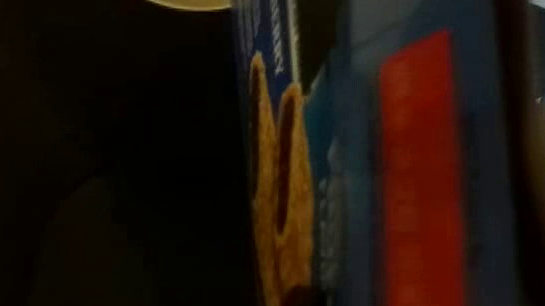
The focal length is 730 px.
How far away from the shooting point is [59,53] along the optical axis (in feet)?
1.50

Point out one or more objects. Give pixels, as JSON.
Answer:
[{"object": "box", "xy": [424, 216]}]

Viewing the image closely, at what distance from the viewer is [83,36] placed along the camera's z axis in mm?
459

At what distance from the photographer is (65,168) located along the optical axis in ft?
1.61

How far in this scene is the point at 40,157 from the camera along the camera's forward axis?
0.48 m
